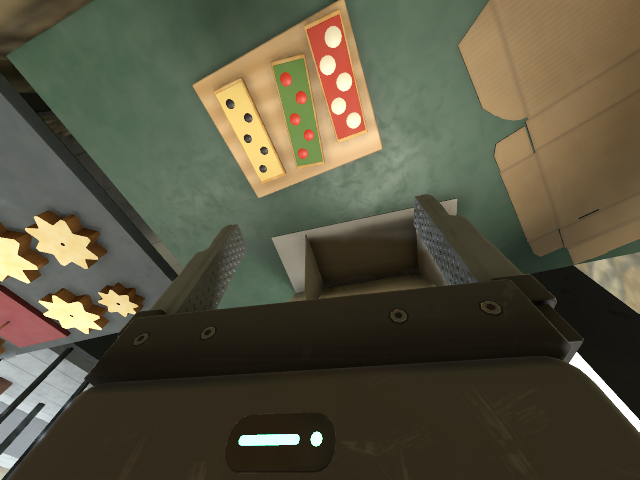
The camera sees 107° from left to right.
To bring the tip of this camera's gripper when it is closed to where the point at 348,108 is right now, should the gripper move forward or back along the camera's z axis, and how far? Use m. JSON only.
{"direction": "forward", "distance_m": 0.242}

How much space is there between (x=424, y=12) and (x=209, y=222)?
1.798 feet

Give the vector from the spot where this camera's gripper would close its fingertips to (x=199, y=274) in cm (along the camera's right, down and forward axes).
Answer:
(-6.0, 2.7, -3.9)

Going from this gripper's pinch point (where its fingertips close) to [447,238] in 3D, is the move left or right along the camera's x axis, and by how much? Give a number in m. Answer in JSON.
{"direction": "right", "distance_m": 0.051}

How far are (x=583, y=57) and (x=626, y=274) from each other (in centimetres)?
92.3

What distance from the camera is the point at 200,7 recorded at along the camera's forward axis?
353mm

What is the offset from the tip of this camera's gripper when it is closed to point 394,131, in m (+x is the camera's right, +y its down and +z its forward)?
(0.134, -0.189, 0.282)

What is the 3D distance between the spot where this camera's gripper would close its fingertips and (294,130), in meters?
0.33

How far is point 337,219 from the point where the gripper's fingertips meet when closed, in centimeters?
39.0

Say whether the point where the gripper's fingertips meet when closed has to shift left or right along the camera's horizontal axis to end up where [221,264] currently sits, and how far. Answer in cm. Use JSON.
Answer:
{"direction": "left", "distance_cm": 5.7}

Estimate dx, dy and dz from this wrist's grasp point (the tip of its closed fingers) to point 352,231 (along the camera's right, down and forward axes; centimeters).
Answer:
(7.3, -1.0, 39.9)

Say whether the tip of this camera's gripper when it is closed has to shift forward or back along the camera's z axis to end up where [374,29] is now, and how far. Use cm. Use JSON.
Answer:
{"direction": "forward", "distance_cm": 20.6}

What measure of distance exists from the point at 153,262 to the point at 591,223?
1.03m

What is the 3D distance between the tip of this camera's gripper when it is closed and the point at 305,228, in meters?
0.41

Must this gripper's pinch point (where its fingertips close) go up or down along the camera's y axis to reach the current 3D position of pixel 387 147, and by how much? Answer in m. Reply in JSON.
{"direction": "up", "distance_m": 0.166}

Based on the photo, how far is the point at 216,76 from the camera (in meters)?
0.39

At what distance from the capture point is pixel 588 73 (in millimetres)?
375

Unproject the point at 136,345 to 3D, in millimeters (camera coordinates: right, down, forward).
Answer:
(-51, 29, 66)

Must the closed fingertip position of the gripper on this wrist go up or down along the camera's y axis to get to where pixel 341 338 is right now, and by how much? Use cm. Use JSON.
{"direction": "down", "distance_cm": 3.3}

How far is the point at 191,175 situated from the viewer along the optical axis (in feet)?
1.63
